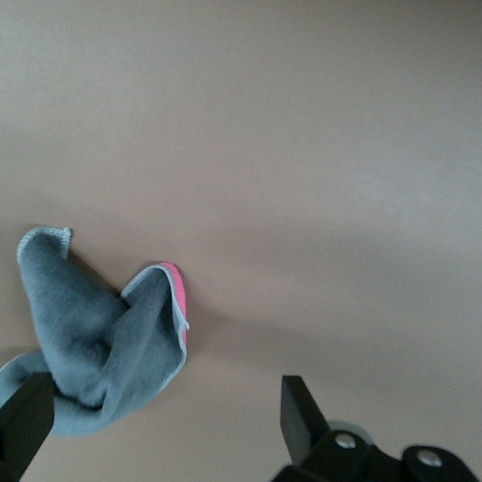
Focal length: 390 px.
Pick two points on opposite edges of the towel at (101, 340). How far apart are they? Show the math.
Real size ≈ 12.5 cm
Endpoints: (34, 325), (185, 359)
Size in pixels = √((185 − 34)² + (359 − 325)²) = 155 px
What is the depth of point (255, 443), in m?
0.362
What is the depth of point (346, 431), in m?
0.107
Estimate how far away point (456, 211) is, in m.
0.312
